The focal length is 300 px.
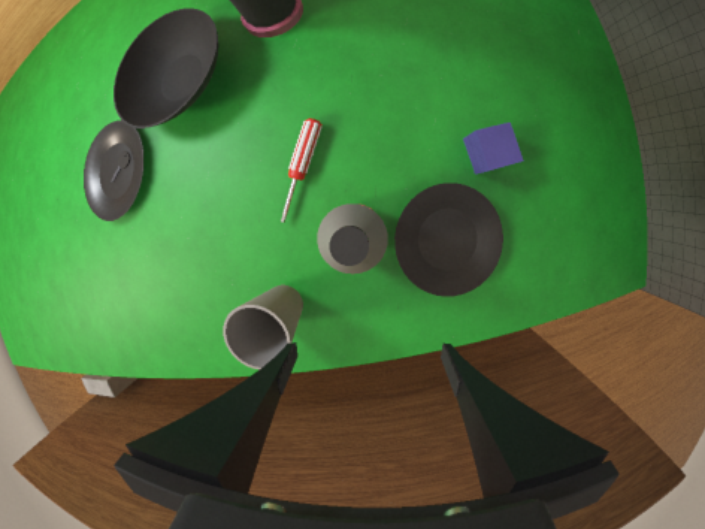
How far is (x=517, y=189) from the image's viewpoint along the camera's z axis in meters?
0.347

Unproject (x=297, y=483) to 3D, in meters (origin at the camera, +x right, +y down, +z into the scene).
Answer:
(-0.120, 0.483, 0.519)

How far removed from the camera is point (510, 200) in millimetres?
351

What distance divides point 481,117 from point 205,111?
0.382 m

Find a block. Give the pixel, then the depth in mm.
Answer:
(492,148), 294 mm

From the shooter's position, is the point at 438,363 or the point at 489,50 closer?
the point at 489,50

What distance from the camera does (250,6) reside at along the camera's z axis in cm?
24.2

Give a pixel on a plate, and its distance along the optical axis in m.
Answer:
(448,239), 0.362 m

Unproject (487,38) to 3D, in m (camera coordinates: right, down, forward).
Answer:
(0.193, -0.323, 0.303)

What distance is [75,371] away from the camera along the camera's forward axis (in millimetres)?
472

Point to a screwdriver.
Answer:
[302,157]

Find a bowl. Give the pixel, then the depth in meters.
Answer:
(166, 67), 0.327 meters

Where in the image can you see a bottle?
[351,238]

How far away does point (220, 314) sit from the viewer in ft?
1.329

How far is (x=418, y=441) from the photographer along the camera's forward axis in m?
0.591

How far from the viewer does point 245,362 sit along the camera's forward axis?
0.291 meters

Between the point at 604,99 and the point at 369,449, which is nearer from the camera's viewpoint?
the point at 604,99

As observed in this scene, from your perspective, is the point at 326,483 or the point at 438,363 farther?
the point at 438,363

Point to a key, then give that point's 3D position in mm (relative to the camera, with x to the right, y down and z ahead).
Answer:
[121,163], at (-376, -163, 358)

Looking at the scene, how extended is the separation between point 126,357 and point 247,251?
367 millimetres

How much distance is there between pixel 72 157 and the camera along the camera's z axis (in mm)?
366

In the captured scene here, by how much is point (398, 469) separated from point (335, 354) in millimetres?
351

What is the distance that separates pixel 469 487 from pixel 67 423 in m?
1.455
